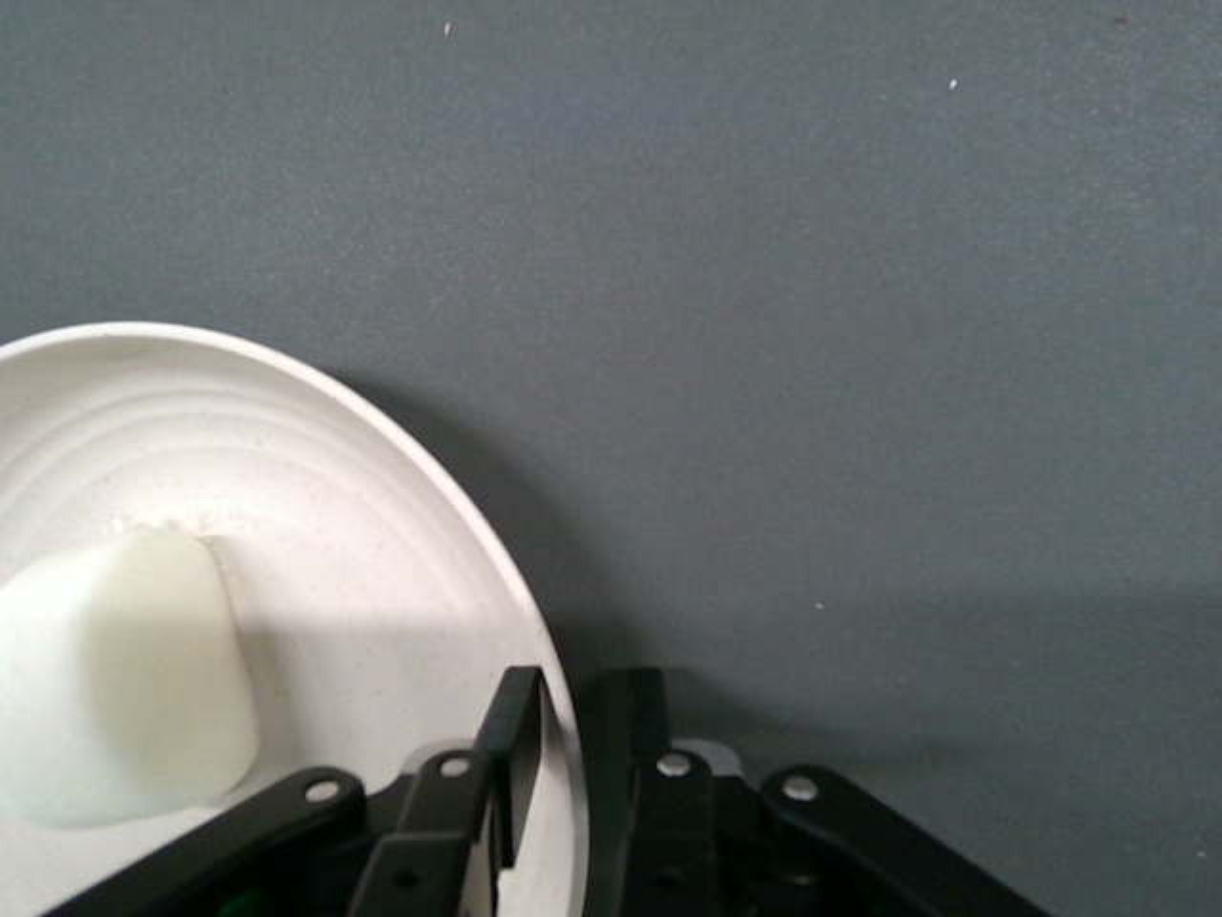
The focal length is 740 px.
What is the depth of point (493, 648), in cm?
16.4
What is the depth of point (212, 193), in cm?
17.8
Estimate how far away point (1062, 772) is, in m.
0.152
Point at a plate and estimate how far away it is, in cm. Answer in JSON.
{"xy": [363, 516], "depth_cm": 16.7}
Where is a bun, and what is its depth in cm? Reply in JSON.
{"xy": [119, 679], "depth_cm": 13.3}
